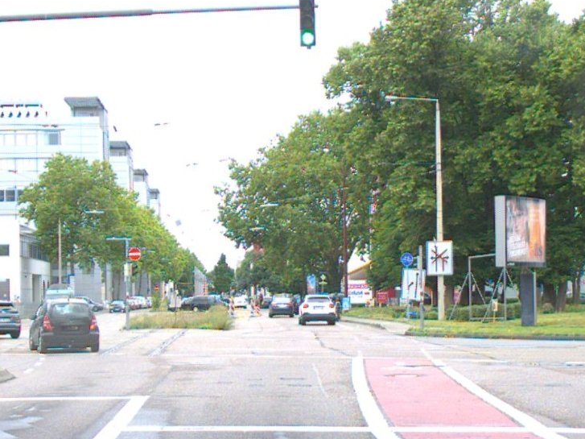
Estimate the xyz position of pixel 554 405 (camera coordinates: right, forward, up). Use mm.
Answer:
(3788, 18743, -2557)

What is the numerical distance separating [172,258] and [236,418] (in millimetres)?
47858

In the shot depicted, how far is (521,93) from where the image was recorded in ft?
259

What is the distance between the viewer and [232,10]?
22.8 m

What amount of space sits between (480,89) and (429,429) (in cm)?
6681

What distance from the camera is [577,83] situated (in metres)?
79.1

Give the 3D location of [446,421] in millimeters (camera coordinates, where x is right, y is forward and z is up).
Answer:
(1969, 16465, -2447)

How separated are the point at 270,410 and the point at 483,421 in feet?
10.3

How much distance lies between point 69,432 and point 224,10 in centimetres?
967

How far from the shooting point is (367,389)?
22.2 metres

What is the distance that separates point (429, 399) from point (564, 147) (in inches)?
2409

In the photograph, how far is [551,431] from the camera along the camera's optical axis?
599 inches

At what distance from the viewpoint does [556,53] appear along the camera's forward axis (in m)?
78.9

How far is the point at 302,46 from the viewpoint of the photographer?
22370 millimetres

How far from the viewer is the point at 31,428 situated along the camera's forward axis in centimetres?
1565

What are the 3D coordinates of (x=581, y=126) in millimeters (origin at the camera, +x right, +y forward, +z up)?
(17205, 78149, 5285)

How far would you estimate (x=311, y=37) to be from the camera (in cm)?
2239
